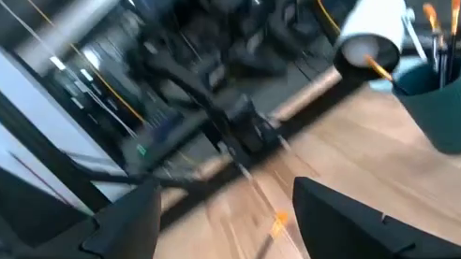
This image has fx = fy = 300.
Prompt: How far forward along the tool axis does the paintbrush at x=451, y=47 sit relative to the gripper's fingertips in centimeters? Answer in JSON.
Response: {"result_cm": 28.4}

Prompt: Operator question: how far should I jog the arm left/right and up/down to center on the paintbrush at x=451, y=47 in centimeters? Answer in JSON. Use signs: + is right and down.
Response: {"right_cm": 29.0, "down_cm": -2.9}

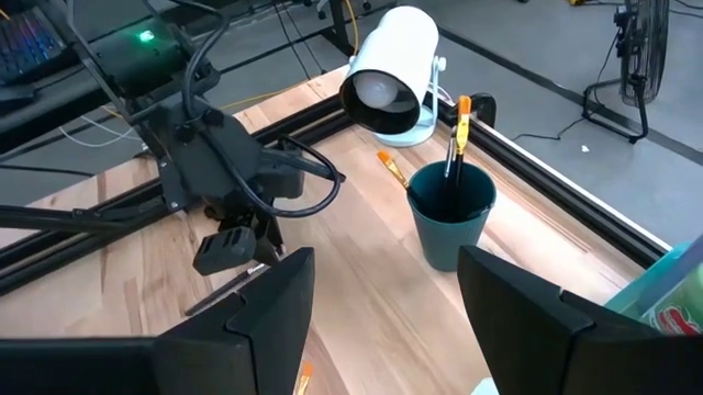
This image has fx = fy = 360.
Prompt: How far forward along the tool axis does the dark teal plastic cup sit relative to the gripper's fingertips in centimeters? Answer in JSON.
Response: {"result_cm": 20.0}

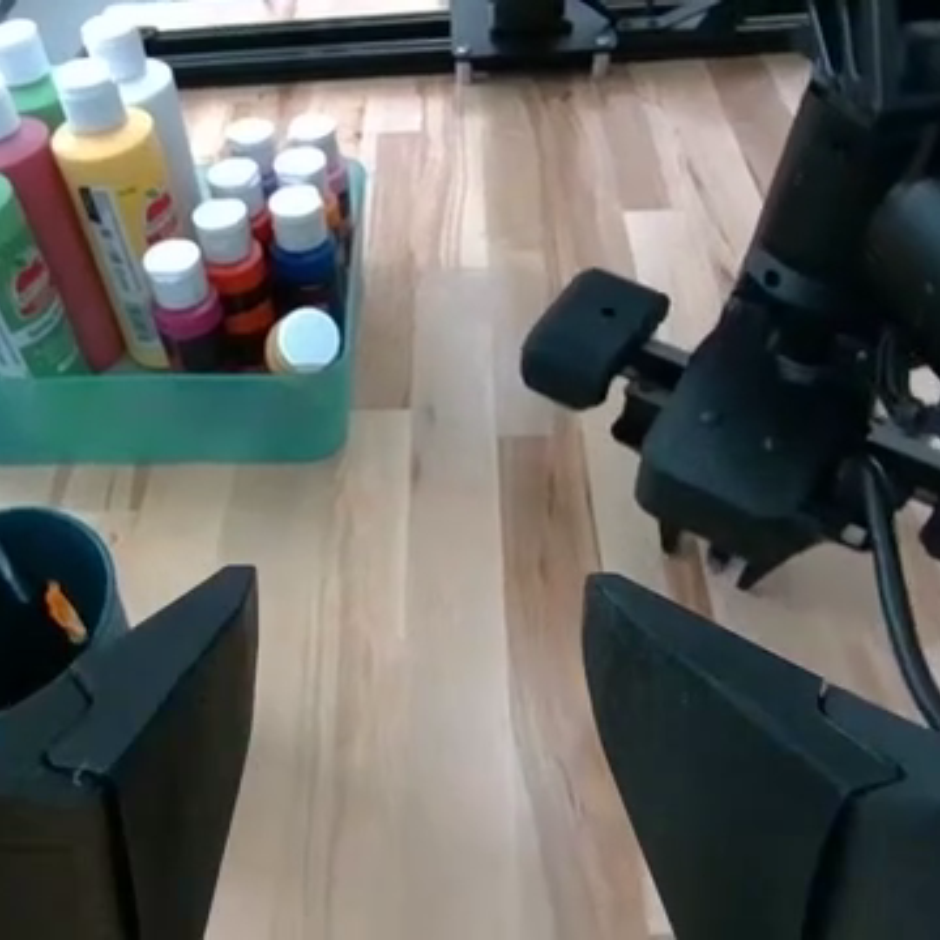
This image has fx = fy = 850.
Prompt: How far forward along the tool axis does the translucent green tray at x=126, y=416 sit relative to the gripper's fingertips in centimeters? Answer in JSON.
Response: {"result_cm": 30.4}

